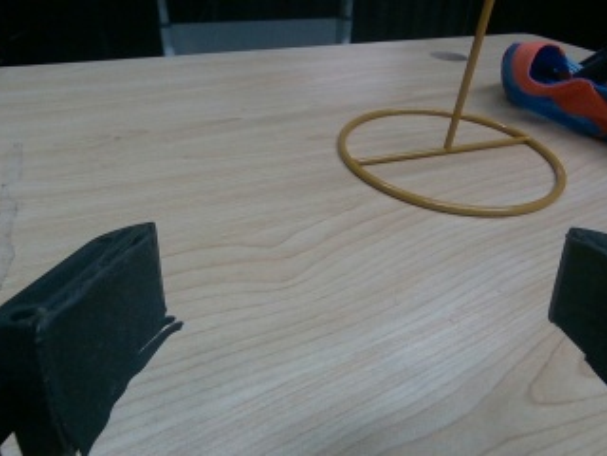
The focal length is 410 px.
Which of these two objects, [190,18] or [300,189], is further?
[190,18]

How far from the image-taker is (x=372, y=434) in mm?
134

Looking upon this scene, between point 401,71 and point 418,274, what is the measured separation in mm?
342

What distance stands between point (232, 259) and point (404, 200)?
110 mm

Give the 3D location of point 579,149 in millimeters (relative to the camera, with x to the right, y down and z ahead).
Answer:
(220, -63, 318)

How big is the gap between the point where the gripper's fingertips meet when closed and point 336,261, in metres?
0.089

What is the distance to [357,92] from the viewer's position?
0.401 m

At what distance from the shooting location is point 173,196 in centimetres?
24.3

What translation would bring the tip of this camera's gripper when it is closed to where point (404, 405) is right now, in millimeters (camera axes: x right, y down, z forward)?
(22, 54, 29)

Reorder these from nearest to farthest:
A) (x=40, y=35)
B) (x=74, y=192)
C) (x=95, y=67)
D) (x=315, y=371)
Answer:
(x=315, y=371) < (x=74, y=192) < (x=95, y=67) < (x=40, y=35)

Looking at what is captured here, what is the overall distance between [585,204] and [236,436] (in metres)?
0.245

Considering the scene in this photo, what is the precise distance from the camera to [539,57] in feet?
1.174

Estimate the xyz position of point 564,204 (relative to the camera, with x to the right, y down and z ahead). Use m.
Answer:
(0.163, -0.015, 0.250)

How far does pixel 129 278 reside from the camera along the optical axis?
0.077 meters

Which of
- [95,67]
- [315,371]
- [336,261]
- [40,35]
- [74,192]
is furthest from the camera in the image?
[40,35]

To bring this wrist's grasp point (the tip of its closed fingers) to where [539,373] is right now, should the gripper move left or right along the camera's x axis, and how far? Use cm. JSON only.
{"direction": "right", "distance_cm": 7.6}

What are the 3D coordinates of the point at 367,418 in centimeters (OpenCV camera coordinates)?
(2.1, 6.4, 13.7)

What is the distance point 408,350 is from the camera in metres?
0.160

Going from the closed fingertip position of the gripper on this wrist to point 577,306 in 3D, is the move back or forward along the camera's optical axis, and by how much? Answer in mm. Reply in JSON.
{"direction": "back", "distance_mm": 30}

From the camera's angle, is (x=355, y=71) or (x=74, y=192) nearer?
(x=74, y=192)

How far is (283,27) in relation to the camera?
5.647ft

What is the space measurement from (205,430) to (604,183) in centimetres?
29.3

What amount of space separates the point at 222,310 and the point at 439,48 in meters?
0.527

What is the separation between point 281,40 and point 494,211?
67.74 inches

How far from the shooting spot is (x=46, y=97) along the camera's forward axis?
35.9 centimetres

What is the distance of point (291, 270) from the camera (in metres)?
0.195
